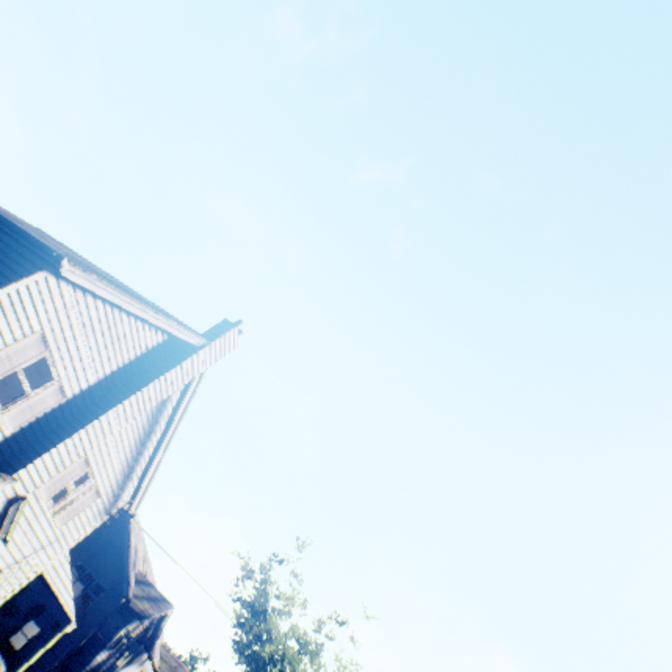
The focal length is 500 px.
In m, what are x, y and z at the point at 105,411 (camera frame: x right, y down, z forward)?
(-6.65, 2.17, 13.47)

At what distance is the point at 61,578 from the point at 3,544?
13.0ft

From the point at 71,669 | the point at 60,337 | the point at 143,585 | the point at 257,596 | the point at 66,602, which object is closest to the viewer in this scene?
the point at 60,337

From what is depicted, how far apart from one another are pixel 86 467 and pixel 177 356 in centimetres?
447

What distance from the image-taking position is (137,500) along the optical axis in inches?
672

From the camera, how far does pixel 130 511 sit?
17.1m

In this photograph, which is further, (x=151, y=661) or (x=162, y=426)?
(x=151, y=661)

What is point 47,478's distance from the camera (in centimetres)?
1257

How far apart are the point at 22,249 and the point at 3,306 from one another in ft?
5.60

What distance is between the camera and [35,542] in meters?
14.1

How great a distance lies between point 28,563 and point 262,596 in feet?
90.1

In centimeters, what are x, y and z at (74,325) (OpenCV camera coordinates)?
(-664, -25, 1187)

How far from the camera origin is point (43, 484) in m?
13.3

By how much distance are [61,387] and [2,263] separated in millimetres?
3512

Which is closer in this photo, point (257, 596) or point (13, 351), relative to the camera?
point (13, 351)

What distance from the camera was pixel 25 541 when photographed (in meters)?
13.7

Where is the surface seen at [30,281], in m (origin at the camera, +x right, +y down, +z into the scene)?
(-6.78, -1.19, 10.34)

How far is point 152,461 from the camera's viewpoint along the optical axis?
1692 cm

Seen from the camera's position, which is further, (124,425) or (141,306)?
(124,425)

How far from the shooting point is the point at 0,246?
11032mm

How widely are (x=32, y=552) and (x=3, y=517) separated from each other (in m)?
3.20

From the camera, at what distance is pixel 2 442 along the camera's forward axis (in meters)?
11.5

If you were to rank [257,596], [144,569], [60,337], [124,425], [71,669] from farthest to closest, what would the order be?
[257,596]
[144,569]
[71,669]
[124,425]
[60,337]
